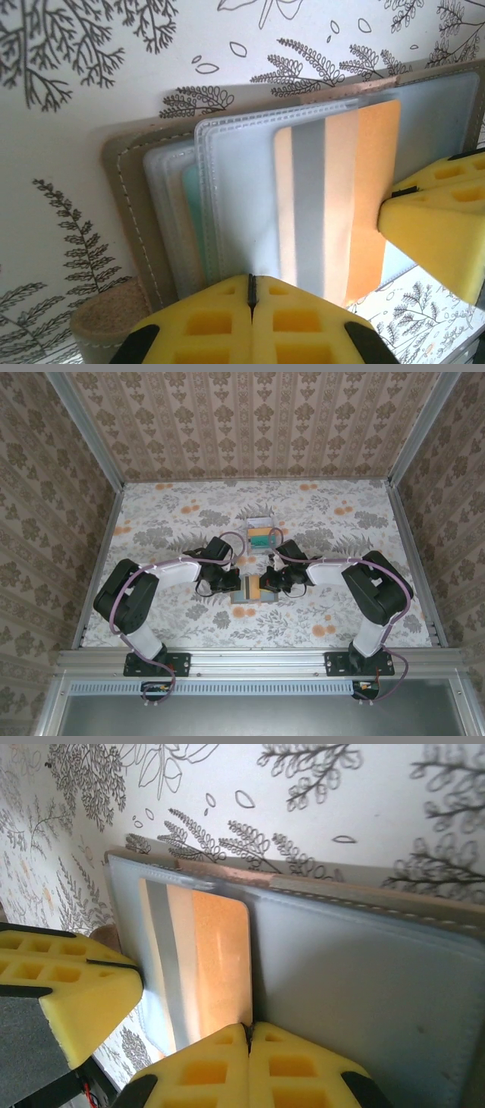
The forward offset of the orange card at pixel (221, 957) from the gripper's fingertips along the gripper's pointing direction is 0.3 inches.
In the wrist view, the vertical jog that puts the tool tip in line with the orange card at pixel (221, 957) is 1.0 inches up.
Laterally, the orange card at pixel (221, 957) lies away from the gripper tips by 0.3 inches left.
